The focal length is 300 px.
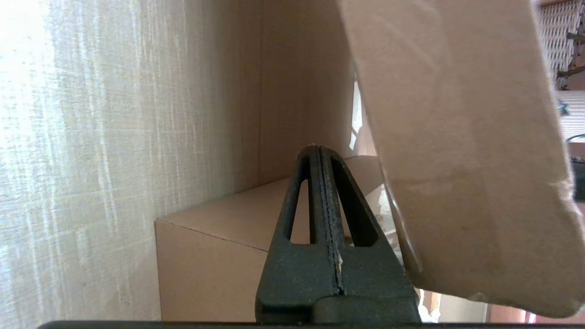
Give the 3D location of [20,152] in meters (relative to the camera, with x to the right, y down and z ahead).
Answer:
(-0.093, -0.005, 0.101)

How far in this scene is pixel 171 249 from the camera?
14.8 cm

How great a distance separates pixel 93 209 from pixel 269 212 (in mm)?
85

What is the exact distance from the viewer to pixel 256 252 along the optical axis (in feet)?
0.403

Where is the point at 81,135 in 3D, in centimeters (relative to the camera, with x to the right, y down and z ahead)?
(-8.4, -1.3, 11.7)

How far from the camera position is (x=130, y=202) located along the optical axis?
13.7 centimetres

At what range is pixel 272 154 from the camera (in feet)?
0.797

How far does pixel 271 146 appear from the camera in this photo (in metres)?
0.242

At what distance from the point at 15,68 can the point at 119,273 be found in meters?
0.090

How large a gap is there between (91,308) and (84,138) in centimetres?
7.2

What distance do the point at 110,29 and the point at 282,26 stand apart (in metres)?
0.145

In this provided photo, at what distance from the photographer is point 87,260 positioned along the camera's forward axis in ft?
0.402

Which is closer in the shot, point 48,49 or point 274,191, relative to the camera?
point 48,49

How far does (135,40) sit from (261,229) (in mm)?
104

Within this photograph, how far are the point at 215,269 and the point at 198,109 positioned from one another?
0.088 meters

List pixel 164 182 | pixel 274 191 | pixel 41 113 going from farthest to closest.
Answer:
pixel 274 191 → pixel 164 182 → pixel 41 113

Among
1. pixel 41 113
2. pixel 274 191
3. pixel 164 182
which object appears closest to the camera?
pixel 41 113

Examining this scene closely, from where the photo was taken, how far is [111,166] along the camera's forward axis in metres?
0.129

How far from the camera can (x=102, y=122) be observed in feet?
0.407

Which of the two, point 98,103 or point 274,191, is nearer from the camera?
point 98,103

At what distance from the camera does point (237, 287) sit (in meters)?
0.133

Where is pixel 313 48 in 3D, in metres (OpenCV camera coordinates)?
(0.021, -0.118, 0.292)

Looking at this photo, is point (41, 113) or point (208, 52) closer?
point (41, 113)
